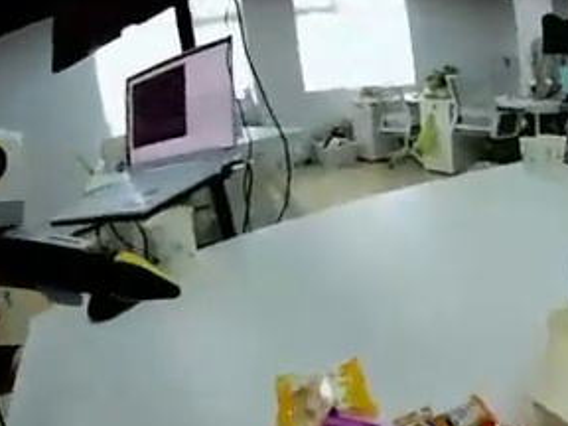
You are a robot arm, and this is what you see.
Q1. distance from camera to the surface at (547, 89) (m)?
A1. Its depth is about 3.7 m.

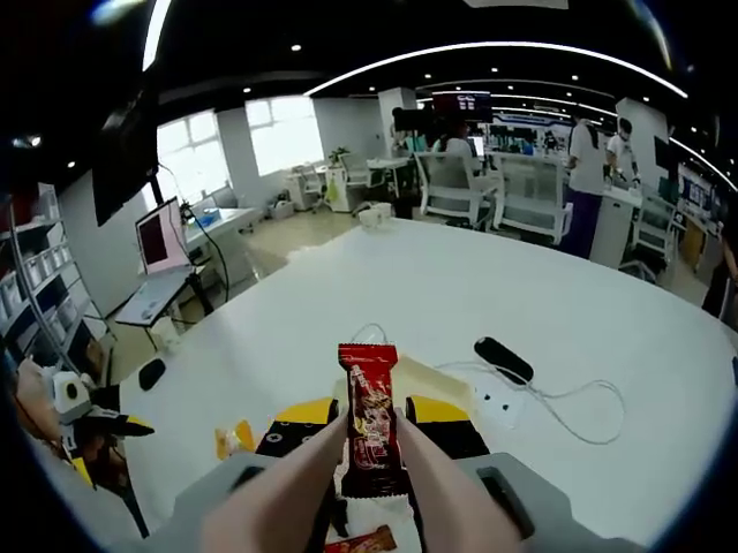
Q2. distance from camera to the surface at (185, 385) (m)?
A2. Its depth is about 0.4 m.

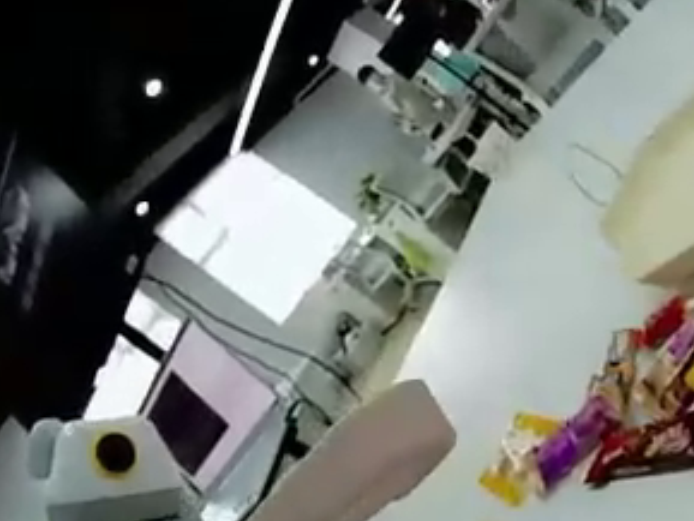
Q3. distance from camera to the surface at (121, 399) (m)?
A3. Its depth is about 4.2 m.

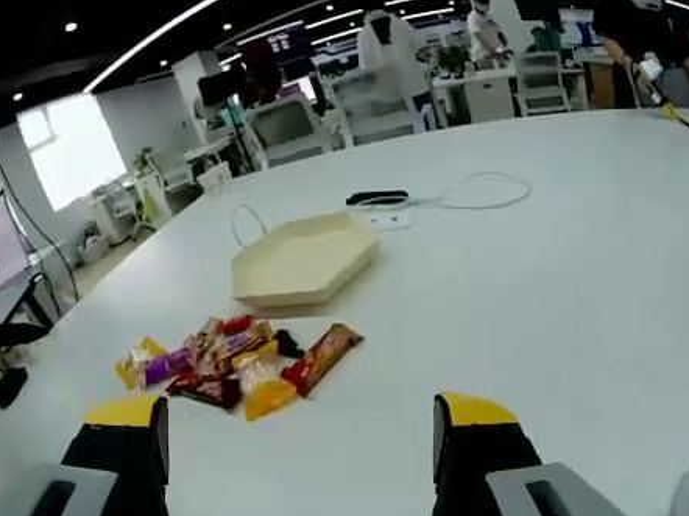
Q4. distance from camera to the surface at (66, 164) (m)?
A4. Its depth is about 3.5 m.

